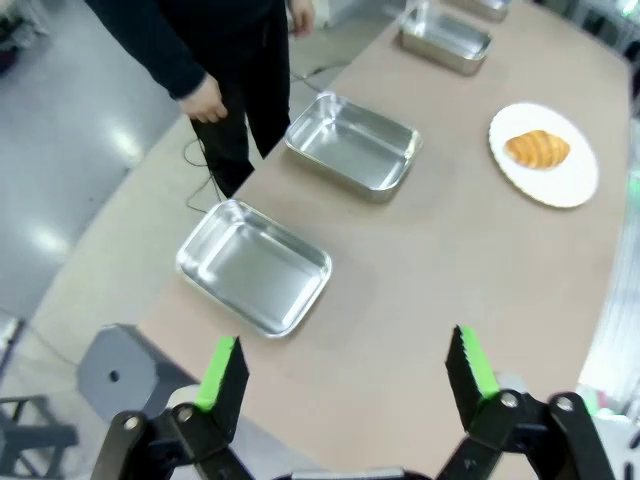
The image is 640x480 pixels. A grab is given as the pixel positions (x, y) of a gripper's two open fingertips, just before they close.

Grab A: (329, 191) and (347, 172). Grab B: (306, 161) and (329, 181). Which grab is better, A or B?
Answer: A

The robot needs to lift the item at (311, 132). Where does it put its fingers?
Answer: [[318, 188], [334, 164]]

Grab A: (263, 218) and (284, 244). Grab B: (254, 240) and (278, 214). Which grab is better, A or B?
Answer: B

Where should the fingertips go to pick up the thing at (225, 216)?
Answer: [[274, 254], [300, 225]]

